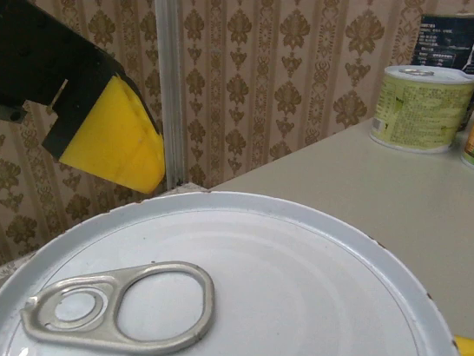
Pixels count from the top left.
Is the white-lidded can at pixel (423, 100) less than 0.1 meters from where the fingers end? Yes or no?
no
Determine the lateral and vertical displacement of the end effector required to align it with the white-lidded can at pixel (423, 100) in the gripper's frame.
right 0.169 meters, up 0.035 meters
